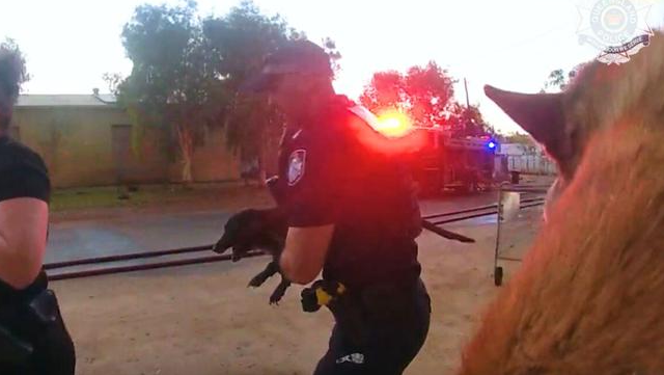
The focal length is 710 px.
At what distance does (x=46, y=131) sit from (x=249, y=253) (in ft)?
114

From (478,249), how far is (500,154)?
68.0 feet

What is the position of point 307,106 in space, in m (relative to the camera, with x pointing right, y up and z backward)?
(-0.09, 0.31, -2.68)

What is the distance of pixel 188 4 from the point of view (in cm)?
3105

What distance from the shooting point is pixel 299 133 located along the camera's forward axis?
2602 mm

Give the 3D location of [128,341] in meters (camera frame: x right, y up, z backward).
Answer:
(-2.01, -1.51, -6.96)

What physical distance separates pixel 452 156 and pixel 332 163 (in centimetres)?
2775

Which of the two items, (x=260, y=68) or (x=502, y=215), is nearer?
(x=260, y=68)

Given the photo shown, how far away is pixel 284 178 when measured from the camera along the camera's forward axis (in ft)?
8.89

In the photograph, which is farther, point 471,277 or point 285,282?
point 471,277

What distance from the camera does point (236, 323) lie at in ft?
24.7

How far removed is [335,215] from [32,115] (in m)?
34.9

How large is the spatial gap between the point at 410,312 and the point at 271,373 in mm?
3561

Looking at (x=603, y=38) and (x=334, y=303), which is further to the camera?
(x=334, y=303)

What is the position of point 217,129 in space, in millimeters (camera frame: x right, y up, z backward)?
(-5472, 2773, -33756)

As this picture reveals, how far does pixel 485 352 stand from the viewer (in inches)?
35.8

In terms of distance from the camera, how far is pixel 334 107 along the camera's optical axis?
2.63m

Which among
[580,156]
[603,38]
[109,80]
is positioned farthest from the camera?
[109,80]

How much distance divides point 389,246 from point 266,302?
5.92 metres

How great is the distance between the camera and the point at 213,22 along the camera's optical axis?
30815 millimetres

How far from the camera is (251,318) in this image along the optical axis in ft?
25.2

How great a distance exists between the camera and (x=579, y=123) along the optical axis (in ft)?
5.00

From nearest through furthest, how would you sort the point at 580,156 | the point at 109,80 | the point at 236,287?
the point at 580,156 → the point at 236,287 → the point at 109,80
